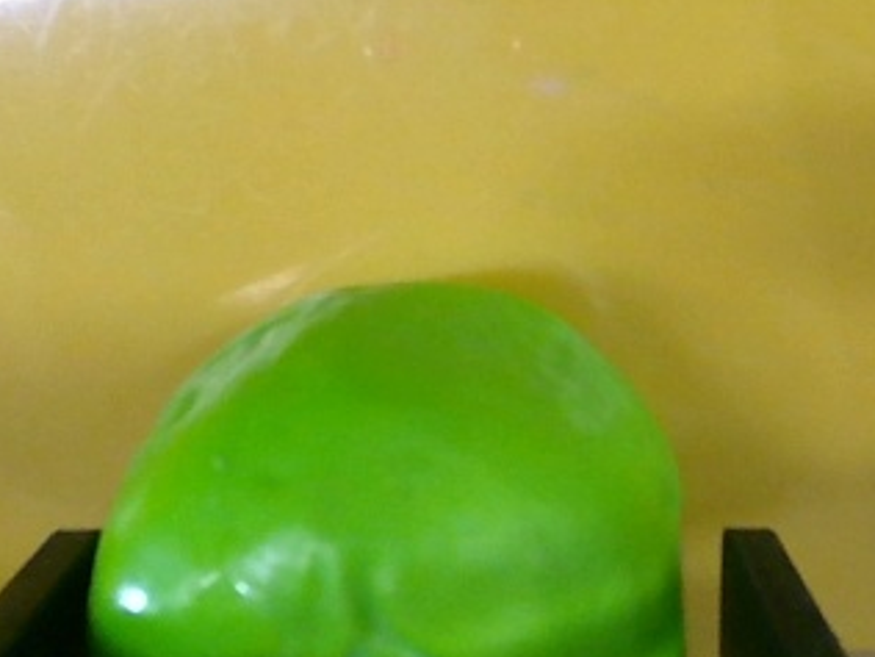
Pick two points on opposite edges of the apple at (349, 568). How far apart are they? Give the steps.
True size ≈ 7.1 cm
Edges: (95, 568), (679, 568)
Apparent size = 679 - 95 = 584 px
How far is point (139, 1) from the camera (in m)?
0.172
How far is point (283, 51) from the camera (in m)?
0.171
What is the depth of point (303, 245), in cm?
17.5
